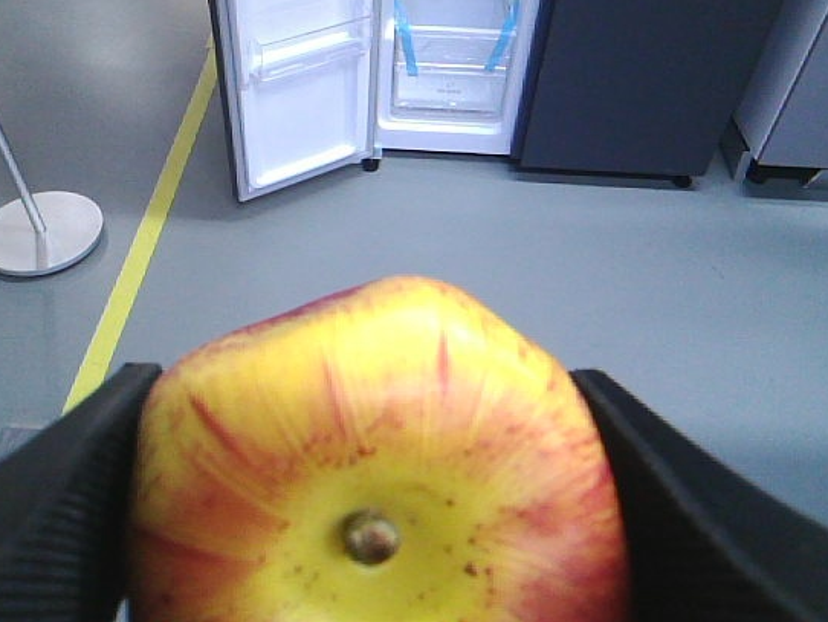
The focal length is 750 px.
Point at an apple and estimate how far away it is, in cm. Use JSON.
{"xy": [371, 456], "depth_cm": 9.1}
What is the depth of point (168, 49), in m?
2.40
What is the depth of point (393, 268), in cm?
170.3
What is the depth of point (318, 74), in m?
1.67
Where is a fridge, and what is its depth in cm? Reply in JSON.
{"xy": [375, 12], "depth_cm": 163.9}
